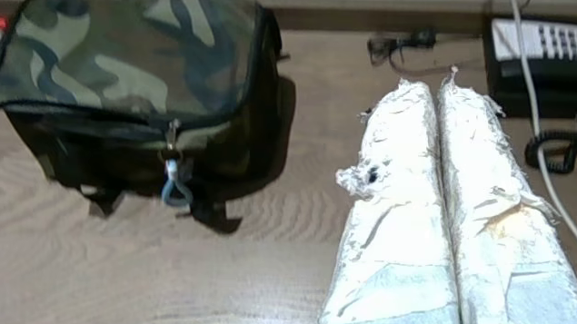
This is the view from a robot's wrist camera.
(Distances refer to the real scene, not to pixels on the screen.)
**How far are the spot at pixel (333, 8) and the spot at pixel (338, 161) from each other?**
25.0 cm

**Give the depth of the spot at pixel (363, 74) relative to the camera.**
90.6 cm

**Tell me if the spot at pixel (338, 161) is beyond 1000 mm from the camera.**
no

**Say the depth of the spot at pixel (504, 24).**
85.8 cm

